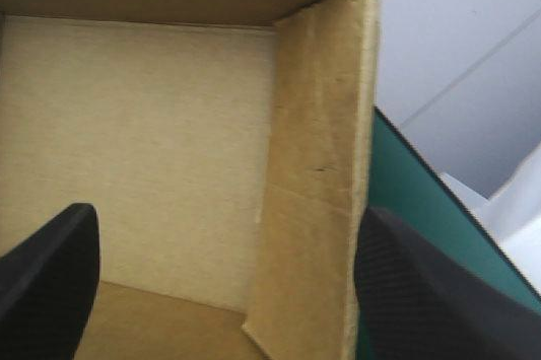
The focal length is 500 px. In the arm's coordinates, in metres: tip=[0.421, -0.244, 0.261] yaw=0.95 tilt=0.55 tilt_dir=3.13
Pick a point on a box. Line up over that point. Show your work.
Box: pixel (190, 101)
Where the gripper would land: (330, 188)
Offset right in the picture ≈ -0.091 m
Offset up in the picture ≈ 0.054 m
Picture right, in the arm's axes = (cos(yaw), sin(yaw)) = (cos(0.95), sin(0.95)) = (0.582, 0.813)
Picture up, in the arm's axes = (-sin(yaw), cos(yaw)) = (-0.813, 0.582)
Move = offset right × picture right + offset up × picture up = -0.091 × (0.582, 0.813) + 0.054 × (-0.813, 0.582) = (-0.097, -0.043) m
New position = tip + move = (0.421, -0.244) + (-0.097, -0.043) = (0.324, -0.287) m
Distance to move = √((-0.097)² + (-0.043)²) = 0.106 m
Lined up before the move (within 0.02 m)? 0.106 ≥ 0.02, so no
